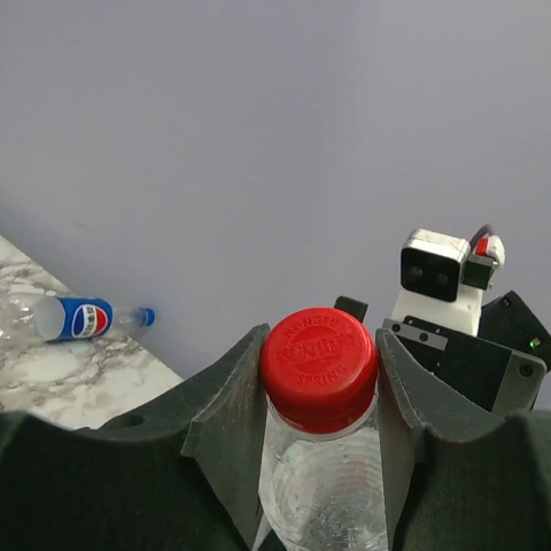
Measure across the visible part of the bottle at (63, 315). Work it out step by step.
Real span: about 5.7 cm
Edge pixels: (63, 296), (64, 340)
Span in pixels = sqrt((64 - 63)^2 + (340 - 296)^2) = 44 px
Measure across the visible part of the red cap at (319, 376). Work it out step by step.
Real span: about 3.5 cm
Edge pixels: (319, 308), (319, 433)
Span in pixels = 433 - 308 = 125 px
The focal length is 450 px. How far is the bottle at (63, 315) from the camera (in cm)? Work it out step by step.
Distance from the camera = focal length * real span / span in pixels = 450 * 5.7 / 44 = 58.3 cm
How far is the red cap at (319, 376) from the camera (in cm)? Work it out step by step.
Distance from the camera = focal length * real span / span in pixels = 450 * 3.5 / 125 = 12.6 cm
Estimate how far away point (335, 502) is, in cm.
16.1
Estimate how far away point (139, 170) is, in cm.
67.5
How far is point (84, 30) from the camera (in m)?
0.622
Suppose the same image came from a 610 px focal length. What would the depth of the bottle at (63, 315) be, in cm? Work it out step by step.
Distance from the camera = focal length * real span / span in pixels = 610 * 5.7 / 44 = 79.0 cm
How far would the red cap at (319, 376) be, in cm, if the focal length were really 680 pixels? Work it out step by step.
Distance from the camera = focal length * real span / span in pixels = 680 * 3.5 / 125 = 19.0 cm
